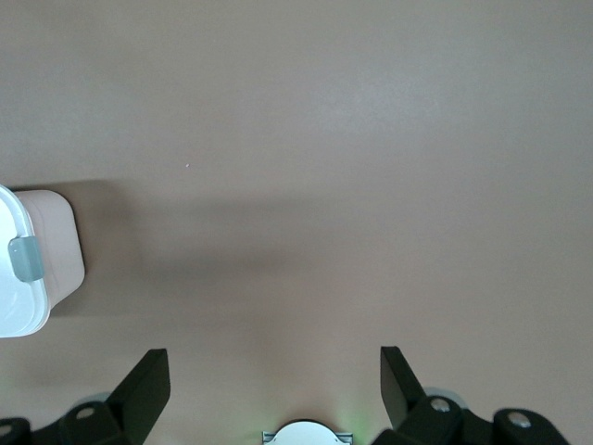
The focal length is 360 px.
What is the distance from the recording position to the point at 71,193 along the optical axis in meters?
0.650

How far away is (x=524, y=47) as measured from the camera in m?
0.553

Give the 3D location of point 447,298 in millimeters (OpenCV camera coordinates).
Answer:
(270, 135, 650)

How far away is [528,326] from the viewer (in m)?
0.652

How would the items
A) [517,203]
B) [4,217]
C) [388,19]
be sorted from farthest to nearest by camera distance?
[517,203], [388,19], [4,217]

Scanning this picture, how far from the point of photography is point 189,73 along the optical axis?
59.2 cm

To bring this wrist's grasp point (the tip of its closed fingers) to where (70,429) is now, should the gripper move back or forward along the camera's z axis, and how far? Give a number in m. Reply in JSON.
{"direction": "back", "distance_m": 0.067}

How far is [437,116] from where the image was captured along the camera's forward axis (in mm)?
583

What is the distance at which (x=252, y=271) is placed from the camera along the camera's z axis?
66.2 centimetres

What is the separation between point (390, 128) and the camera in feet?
1.942

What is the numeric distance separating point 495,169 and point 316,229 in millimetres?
317

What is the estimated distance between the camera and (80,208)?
2.150 feet

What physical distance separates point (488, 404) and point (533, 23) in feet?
2.216

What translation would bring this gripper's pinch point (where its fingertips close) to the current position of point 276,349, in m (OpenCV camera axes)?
(-0.032, 0.183, 0.530)

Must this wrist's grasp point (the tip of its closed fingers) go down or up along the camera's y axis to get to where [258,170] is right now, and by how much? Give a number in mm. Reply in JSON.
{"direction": "up", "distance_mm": 153}

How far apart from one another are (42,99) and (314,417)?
0.781 meters

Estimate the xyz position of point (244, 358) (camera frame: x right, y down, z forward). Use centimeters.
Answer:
(-10.7, 26.4, 70.3)

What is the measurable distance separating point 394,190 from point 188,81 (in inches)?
15.43

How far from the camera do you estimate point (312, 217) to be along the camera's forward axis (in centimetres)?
63.3

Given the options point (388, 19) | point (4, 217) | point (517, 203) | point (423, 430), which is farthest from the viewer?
point (517, 203)

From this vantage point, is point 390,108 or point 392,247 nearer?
point 390,108

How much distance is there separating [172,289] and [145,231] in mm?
121

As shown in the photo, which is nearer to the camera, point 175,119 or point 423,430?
point 423,430

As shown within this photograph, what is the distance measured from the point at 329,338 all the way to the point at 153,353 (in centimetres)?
56.5

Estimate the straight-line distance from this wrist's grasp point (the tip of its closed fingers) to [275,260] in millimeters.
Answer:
492

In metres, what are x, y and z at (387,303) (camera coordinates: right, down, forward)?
(0.164, 0.147, 0.660)

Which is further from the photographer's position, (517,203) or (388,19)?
(517,203)
